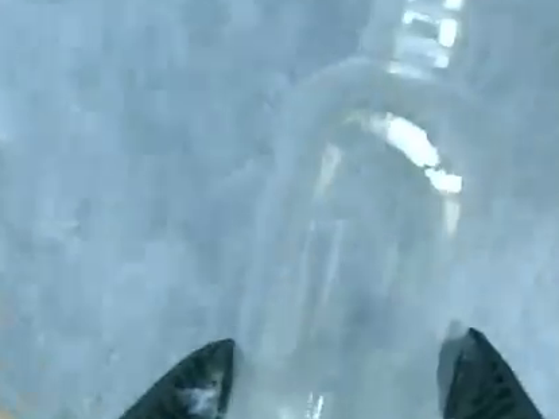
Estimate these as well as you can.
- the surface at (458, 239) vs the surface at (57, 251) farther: The surface at (57, 251).
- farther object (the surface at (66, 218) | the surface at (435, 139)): The surface at (66, 218).
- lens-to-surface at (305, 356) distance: 13 centimetres.
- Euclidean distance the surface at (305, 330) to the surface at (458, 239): 4 centimetres.
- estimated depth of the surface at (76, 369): 14 centimetres.
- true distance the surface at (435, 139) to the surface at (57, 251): 8 centimetres.
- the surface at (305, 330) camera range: 12 centimetres.
